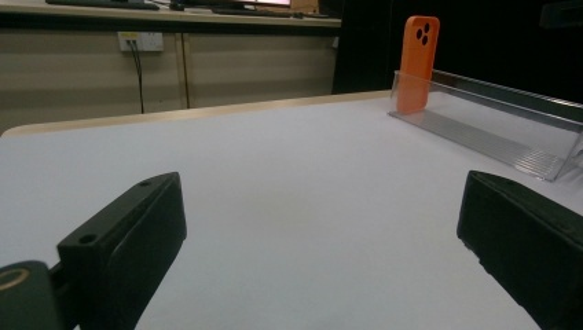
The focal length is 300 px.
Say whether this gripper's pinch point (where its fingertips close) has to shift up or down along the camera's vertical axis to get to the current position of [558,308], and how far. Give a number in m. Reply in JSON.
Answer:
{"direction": "down", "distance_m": 0.023}

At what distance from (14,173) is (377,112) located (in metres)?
0.487

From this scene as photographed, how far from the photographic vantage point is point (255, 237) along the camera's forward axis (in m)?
0.231

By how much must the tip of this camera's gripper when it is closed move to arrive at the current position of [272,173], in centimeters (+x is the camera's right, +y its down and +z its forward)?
(-3.0, 0.2, 20.2)

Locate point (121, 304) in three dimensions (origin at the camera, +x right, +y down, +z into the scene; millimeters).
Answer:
(-37, 30, 65)

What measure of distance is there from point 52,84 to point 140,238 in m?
1.476

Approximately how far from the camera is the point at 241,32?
126.7cm

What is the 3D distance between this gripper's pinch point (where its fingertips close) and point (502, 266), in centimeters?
6.1

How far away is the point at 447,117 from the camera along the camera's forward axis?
0.427 metres

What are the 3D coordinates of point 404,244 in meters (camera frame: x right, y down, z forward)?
(0.090, 0.063, 0.237)

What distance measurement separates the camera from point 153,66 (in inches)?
53.60

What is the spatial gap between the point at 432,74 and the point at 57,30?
52.28 inches

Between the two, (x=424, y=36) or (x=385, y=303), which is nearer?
(x=385, y=303)

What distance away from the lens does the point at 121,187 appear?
0.894ft

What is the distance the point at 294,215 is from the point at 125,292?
0.647ft

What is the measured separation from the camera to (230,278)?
0.195 metres

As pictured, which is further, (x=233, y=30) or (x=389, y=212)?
(x=233, y=30)

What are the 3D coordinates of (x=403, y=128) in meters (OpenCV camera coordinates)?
(0.174, -0.057, 0.465)

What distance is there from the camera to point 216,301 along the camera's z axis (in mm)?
180

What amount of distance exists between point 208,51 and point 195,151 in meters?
1.294

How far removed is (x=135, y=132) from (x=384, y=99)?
448 mm

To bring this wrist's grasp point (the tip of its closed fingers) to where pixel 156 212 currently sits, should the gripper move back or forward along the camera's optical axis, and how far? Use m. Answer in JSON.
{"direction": "back", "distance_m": 0.035}

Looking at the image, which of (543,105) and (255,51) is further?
(255,51)

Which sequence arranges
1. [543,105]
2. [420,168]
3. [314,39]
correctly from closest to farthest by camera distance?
1. [420,168]
2. [543,105]
3. [314,39]

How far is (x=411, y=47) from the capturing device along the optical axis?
48.1cm

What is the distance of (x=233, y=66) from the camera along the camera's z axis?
1584 millimetres

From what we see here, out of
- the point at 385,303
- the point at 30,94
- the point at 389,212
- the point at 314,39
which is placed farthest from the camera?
the point at 314,39
